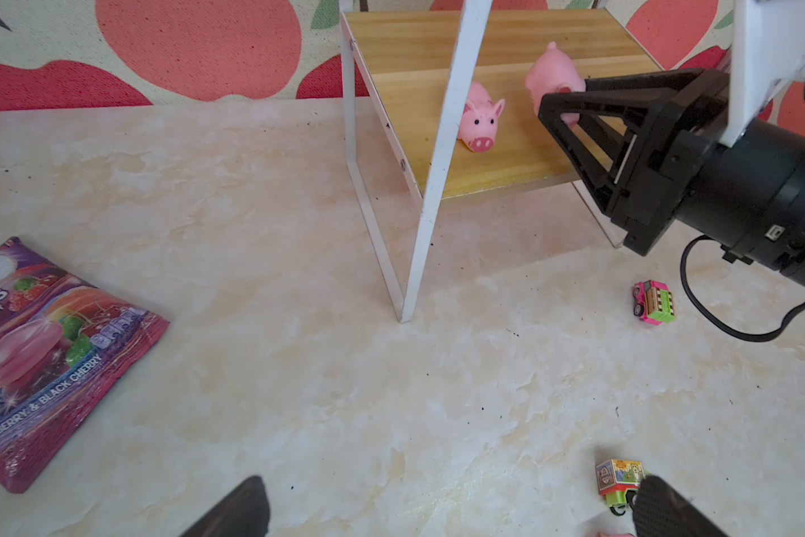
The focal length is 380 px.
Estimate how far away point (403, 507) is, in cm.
29.6
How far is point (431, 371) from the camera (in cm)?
35.3
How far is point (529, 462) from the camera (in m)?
0.330
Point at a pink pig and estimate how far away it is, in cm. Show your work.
Location: (479, 125)
Opposite edges: (472, 150), (488, 93)
Apparent size = √((488 − 472)² + (150 − 93)²) = 59 px
Actual size ≈ 3.8 cm
Depth = focal length × actual size / apparent size = 380 × 3.8 / 59 = 24.5 cm
